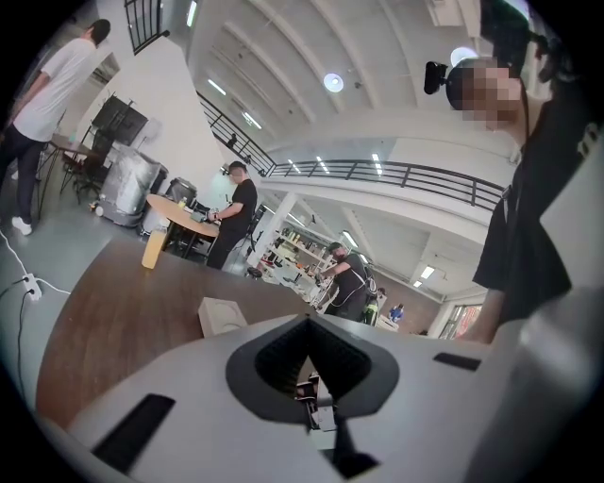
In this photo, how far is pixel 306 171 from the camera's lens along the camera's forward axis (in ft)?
12.627

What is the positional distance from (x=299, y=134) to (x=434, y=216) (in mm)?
4872

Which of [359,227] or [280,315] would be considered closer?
[280,315]

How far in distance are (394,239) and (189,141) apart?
203.20 inches

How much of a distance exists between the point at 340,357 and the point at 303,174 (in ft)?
14.091

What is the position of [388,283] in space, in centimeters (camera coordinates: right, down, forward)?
(327.4, 158.6, 498.2)

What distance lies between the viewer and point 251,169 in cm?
450.9

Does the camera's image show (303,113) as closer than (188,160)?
No

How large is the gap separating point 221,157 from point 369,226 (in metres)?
4.072

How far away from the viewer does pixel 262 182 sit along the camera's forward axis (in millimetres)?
4707

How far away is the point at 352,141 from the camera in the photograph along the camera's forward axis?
3.264 metres

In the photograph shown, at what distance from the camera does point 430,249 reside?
2.220 m

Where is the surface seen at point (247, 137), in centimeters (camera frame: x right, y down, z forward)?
(-194.5, -364.8, 406.5)

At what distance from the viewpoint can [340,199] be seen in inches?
104.79

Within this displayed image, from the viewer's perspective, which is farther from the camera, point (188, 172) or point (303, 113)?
point (303, 113)

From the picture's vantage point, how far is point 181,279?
0.447 meters

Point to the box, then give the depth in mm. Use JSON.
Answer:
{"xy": [219, 314], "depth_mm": 349}

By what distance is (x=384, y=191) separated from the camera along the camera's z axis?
6.953ft
